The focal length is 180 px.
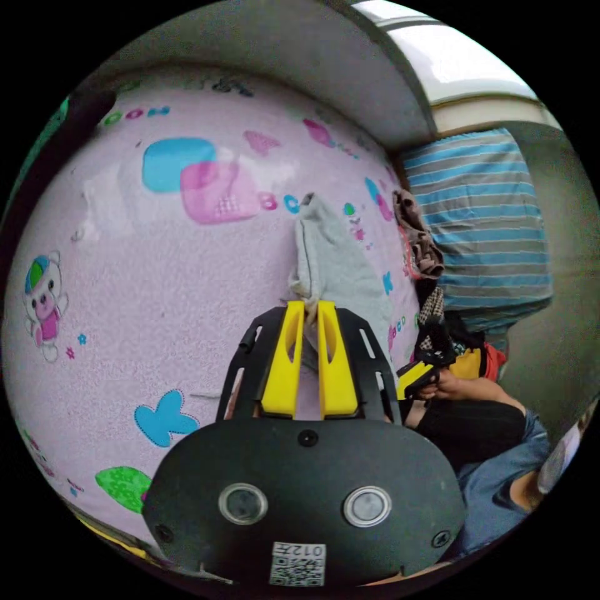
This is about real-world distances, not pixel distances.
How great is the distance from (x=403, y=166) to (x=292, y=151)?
113.0cm

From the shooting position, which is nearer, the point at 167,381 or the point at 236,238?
the point at 167,381

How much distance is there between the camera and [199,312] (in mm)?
230

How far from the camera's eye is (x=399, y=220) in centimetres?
76.3

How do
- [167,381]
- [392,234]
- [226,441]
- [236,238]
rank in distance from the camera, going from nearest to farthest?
[226,441]
[167,381]
[236,238]
[392,234]

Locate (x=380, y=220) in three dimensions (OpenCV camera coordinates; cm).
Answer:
(32.6, -35.1, 63.8)

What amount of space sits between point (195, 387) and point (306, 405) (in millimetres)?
233

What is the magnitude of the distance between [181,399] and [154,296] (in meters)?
0.151

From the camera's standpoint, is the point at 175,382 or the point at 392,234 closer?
the point at 175,382

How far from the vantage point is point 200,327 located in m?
0.229

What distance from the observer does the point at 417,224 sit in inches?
29.45

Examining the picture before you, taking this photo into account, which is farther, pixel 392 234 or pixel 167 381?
pixel 392 234

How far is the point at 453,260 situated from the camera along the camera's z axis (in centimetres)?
90.4

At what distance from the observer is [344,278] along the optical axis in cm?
36.5

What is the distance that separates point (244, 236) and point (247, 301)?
0.366 ft

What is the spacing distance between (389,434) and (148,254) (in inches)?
11.91

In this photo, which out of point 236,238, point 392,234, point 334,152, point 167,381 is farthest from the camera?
point 392,234

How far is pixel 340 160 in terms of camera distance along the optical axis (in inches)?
19.40

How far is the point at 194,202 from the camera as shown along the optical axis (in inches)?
8.75

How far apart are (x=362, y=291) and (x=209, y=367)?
1.140 feet

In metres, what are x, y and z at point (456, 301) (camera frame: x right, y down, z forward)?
(1.133, -0.030, 0.992)

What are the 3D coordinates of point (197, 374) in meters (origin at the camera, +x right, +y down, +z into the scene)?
(-0.153, 0.101, 0.219)

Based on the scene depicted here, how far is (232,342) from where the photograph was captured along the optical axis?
0.258m
